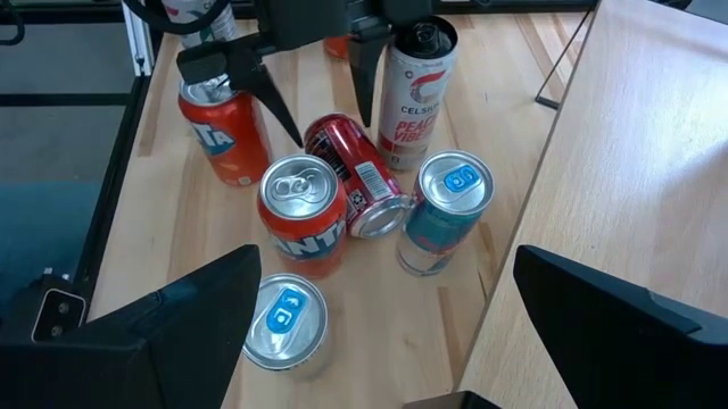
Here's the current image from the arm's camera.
Query: How far is the red can at [337, 141] from where the fingertips are? I need it in cm.
Result: 25.5cm
